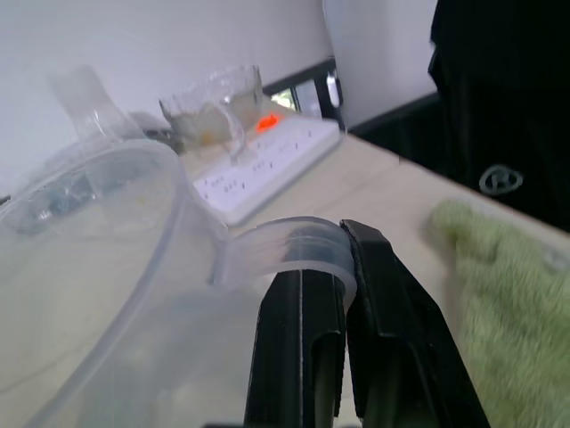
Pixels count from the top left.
### Work out how far the spot at <405, 270> is from the camera's viewpoint. Give it in cm. Digits only.
7.2

### is the spot at <254, 144> nearer to camera compared to the spot at <230, 108>
(Y/N)
Y

### Is the spot at <557, 285> nearer to the point the photo was taken from than the spot at <188, 97>? (Y/N)
Y

